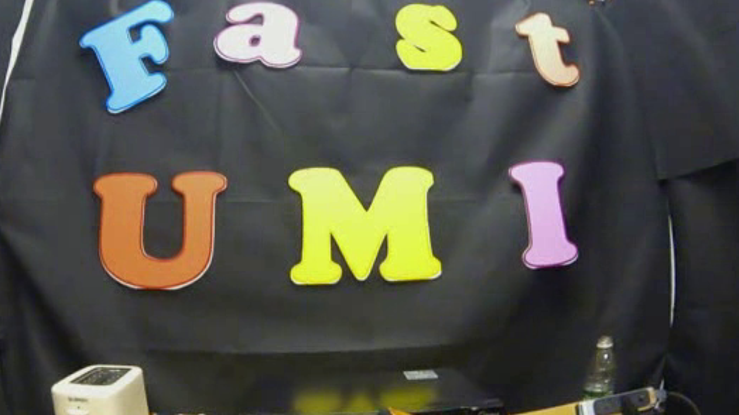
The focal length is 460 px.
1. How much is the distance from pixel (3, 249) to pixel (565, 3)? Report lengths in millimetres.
1873 millimeters
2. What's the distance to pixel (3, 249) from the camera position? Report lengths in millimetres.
817 millimeters
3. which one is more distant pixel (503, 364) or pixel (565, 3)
pixel (565, 3)
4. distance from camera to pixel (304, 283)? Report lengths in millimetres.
982 millimeters
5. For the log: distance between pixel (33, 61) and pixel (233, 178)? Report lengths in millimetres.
696 millimeters
